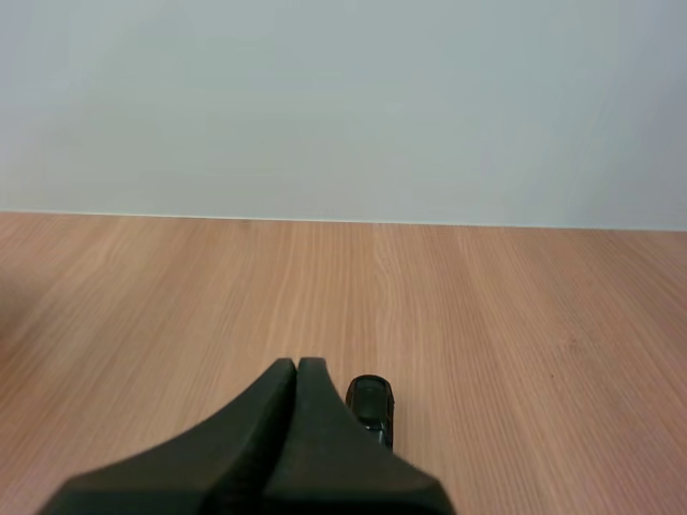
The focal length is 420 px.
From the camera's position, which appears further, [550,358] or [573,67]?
[573,67]

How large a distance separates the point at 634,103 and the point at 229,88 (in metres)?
0.356

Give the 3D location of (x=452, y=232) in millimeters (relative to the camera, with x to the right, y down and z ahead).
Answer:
(108, -30, 421)

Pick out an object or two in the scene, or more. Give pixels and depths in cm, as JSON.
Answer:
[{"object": "small dark car", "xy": [370, 407], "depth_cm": 22.9}]

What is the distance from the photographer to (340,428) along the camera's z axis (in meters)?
0.074

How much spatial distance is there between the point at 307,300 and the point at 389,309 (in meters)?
0.065

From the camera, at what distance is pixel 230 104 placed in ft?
1.209

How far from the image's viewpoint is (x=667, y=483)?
21.9cm

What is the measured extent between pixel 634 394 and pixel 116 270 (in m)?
0.404

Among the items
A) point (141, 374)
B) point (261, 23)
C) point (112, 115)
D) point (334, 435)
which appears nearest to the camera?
point (334, 435)

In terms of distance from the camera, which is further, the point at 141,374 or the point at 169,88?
the point at 169,88

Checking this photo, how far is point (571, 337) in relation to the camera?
30.5 cm

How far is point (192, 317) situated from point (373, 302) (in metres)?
0.140

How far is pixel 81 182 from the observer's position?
1.369ft

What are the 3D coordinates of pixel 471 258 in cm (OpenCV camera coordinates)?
(11.6, -0.3, 38.5)

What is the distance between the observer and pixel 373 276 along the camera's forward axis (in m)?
0.361

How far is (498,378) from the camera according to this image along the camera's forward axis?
274mm

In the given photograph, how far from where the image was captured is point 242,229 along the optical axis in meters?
0.420
